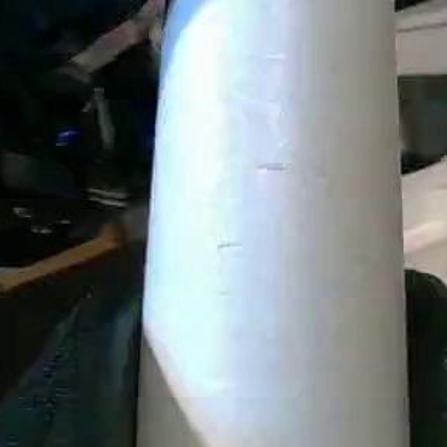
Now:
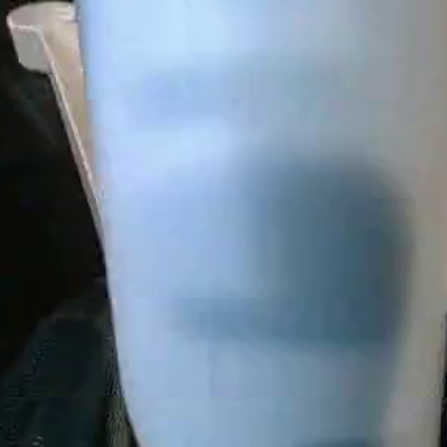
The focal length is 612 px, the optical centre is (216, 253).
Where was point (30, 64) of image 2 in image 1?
hidden
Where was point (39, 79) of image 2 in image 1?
hidden
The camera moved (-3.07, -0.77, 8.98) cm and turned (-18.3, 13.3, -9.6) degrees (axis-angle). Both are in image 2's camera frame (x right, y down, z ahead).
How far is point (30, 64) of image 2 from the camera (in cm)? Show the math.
Match in image 1: hidden, so can't triangulate
Estimated depth ≈ 54.5 cm
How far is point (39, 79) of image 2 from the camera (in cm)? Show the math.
Match in image 1: hidden, so can't triangulate
Estimated depth ≈ 52.6 cm
